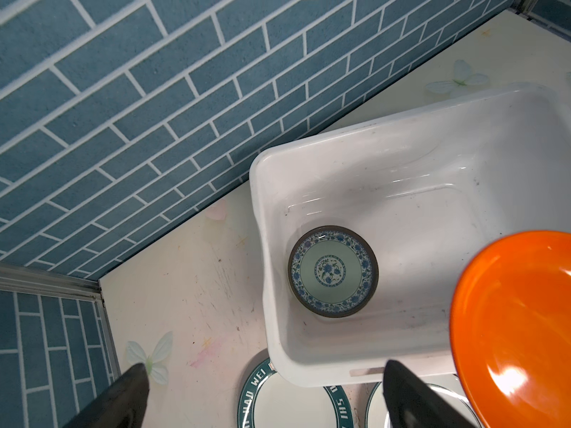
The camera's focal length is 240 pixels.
### From where the camera stands, is the blue-green patterned plate located at column 333, row 271 or the spot at column 123, row 61 closer? Tell me briefly.
Should be the spot at column 123, row 61.

### From where the camera stands, is the spot at column 213, row 102 or the spot at column 410, row 393 closer? Tell me briefly.
Should be the spot at column 410, row 393.

### From where the camera stands, is the spot at column 212, row 262 or the spot at column 325, row 32 closer? Tell me briefly.
Should be the spot at column 325, row 32.

### How far does the camera sit from the spot at column 26, row 260? Tell me briefly.
It's roughly 0.386 m from the lens.

